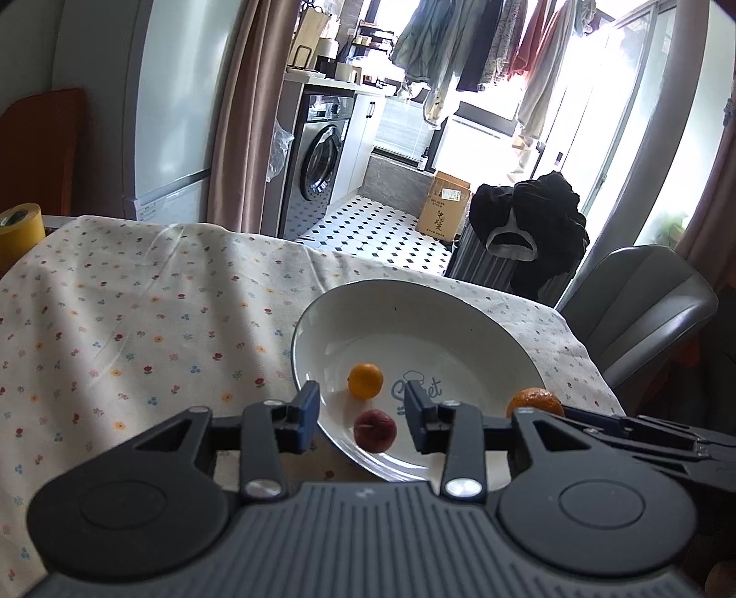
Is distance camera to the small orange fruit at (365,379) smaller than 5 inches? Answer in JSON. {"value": false}
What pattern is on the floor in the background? White with black spots
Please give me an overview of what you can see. A white bowl with small round items in it sits on a patterned tablecloth, with your black gripper in front of it and another dark mechanical arm to the right. Behind the table there is a grey chair, a washing machine, a cardboard box and clothes hanging near bright windows.
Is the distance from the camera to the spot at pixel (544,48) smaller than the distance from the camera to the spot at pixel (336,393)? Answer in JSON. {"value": false}
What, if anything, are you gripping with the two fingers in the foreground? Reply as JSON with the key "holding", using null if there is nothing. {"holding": null}
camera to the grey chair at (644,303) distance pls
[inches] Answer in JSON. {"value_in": 28}
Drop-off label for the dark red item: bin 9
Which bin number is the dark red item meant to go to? The dark red item should go to bin 9.
